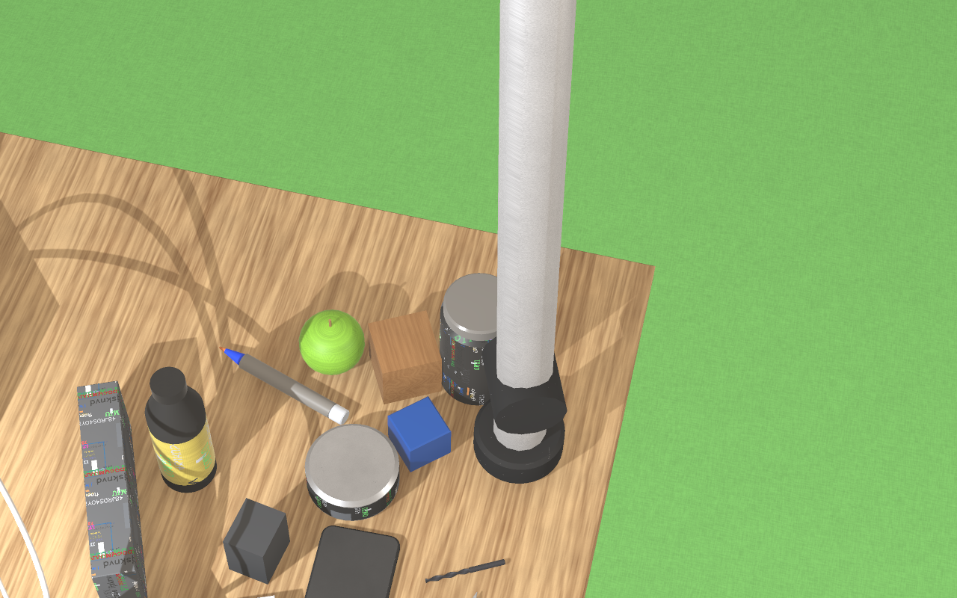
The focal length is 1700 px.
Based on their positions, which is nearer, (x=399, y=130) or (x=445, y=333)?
(x=445, y=333)

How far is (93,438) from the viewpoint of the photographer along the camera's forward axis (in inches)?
58.37

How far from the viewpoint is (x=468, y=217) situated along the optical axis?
2.624m

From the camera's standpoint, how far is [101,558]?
142.1 centimetres

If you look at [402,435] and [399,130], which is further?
[399,130]

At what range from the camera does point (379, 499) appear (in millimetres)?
1518

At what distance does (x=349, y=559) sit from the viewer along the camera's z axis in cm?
150.9

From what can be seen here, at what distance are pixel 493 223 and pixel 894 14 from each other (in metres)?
0.815

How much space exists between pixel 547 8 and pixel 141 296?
0.734 m

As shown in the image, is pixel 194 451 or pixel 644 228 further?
pixel 644 228

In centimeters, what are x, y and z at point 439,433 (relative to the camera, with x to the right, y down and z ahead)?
(-3.5, 12.1, 154.2)

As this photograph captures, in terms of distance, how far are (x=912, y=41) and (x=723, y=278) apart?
23.70 inches

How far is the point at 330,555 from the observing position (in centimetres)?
151.1

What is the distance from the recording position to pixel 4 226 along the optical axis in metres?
1.708

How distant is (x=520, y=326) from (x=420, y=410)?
22.0cm

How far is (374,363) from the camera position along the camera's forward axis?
5.260ft

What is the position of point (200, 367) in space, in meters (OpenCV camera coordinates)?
(-0.265, 0.065, 1.623)
